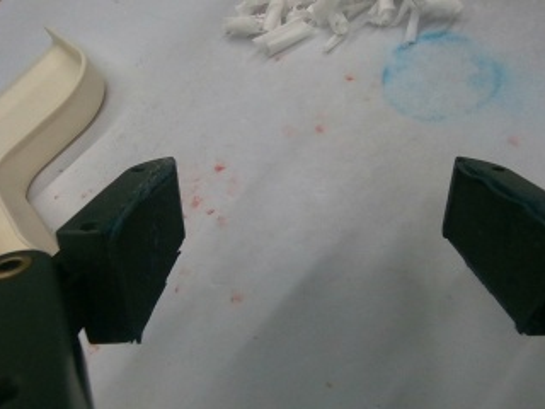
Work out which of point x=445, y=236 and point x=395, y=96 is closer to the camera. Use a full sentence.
The nearer to the camera, of point x=445, y=236 and point x=395, y=96, is point x=445, y=236.
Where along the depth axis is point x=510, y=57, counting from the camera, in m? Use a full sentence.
Point x=510, y=57 lies at roughly 0.138 m from the camera.
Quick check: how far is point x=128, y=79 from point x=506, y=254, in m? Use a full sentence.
The Euclidean distance from point x=128, y=79 to point x=506, y=254 measures 0.211 m.
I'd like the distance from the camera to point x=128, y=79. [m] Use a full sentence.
Point x=128, y=79 is at a depth of 0.218 m.
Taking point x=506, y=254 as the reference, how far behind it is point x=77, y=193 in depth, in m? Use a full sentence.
Seen from the camera, point x=77, y=193 lies further off than point x=506, y=254 by about 0.106 m.
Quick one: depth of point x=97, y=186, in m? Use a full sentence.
The z-distance from the camera to point x=97, y=186 is 0.181 m.
